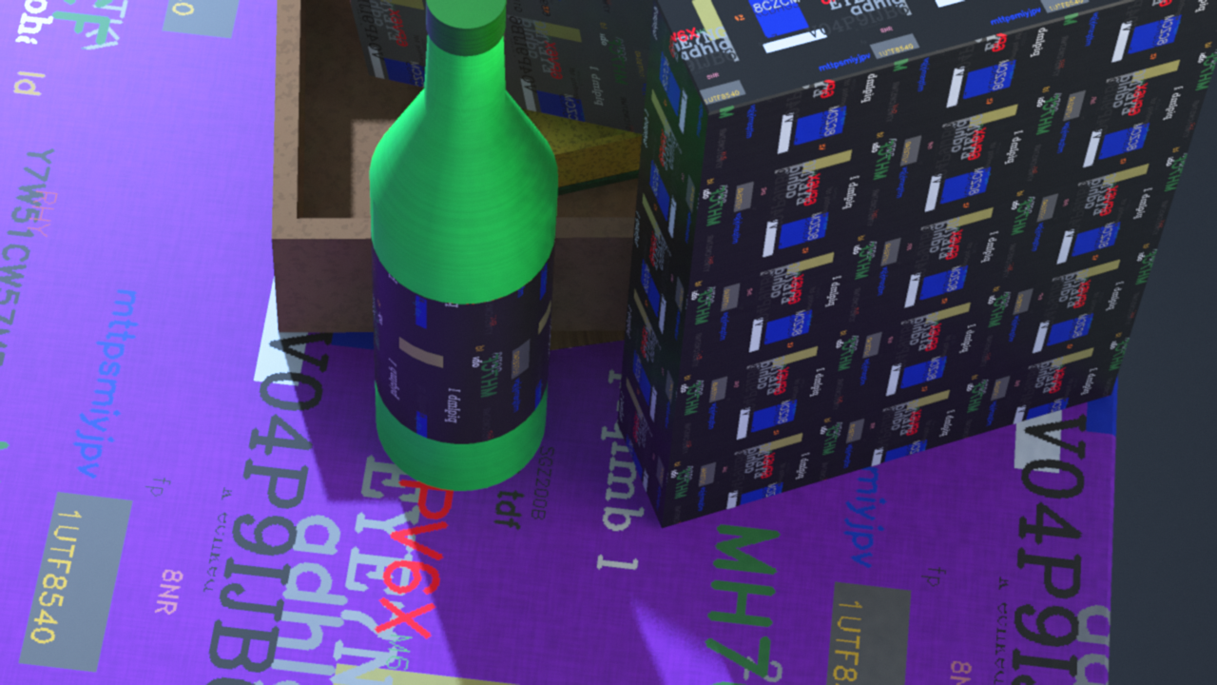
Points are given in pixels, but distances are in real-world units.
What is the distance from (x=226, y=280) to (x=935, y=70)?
1.379 ft

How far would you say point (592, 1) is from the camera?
1487mm

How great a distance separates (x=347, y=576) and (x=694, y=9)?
34.2 cm

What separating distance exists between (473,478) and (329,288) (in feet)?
0.353

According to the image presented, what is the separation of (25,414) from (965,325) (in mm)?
419

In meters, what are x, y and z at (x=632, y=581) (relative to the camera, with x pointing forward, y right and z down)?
(1.493, 0.011, 0.104)

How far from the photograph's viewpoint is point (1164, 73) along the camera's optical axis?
1340mm

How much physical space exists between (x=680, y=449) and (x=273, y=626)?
192 mm

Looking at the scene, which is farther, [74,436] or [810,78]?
[74,436]

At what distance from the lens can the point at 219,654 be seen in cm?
146.5

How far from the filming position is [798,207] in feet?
4.351

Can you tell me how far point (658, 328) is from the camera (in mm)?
1413

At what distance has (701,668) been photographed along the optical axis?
57.93 inches

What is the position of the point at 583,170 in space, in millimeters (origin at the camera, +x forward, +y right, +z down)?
(1586, -12, -79)

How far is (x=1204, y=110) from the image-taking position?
276.9cm

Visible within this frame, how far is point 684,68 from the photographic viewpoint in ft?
4.151

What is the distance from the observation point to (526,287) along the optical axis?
1397mm

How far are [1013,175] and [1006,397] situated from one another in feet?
0.595

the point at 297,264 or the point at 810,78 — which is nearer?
the point at 810,78

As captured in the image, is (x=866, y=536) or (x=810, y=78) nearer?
(x=810, y=78)

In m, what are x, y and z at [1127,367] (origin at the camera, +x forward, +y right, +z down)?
(2.631, 0.398, 0.019)
